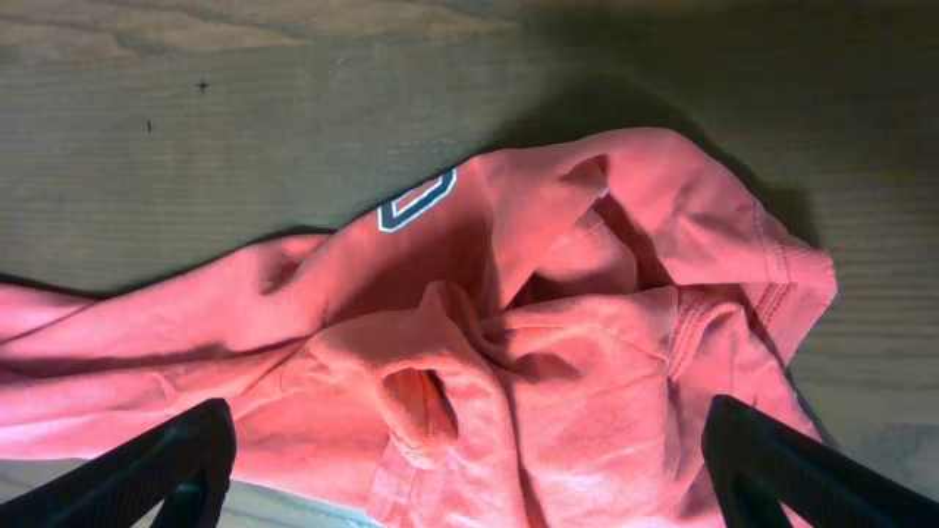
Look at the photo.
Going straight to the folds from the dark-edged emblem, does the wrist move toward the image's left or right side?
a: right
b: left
a
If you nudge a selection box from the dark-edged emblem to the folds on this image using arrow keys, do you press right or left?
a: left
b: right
b
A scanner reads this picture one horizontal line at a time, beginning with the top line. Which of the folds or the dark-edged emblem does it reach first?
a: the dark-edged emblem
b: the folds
a
